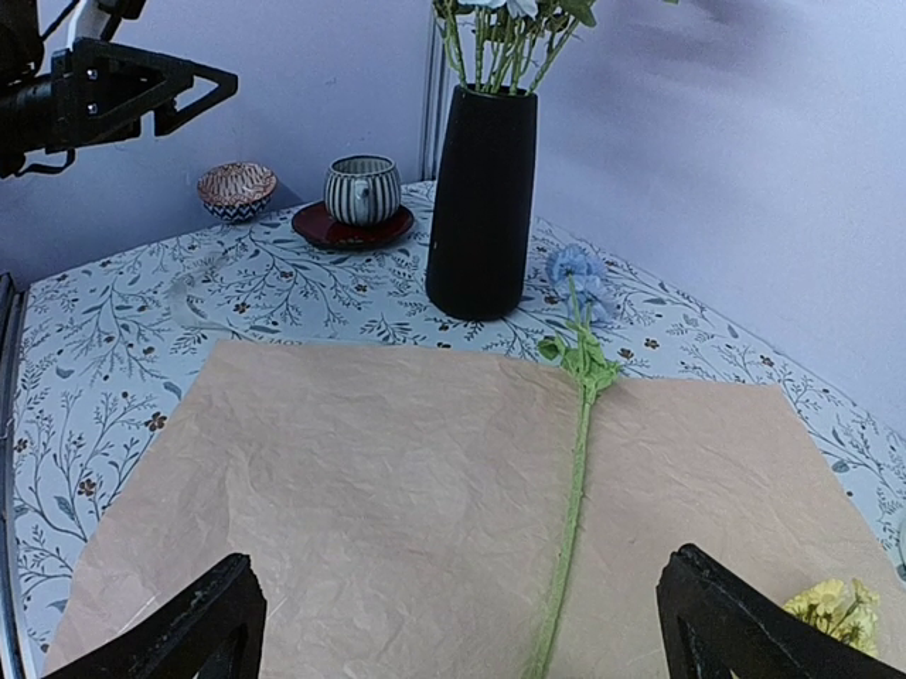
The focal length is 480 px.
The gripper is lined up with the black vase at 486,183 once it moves 0.026 m to the right and 0.038 m up.
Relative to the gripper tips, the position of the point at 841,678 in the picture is lower.
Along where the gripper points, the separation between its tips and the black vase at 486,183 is 0.340 m.
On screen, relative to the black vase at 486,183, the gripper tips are lower.
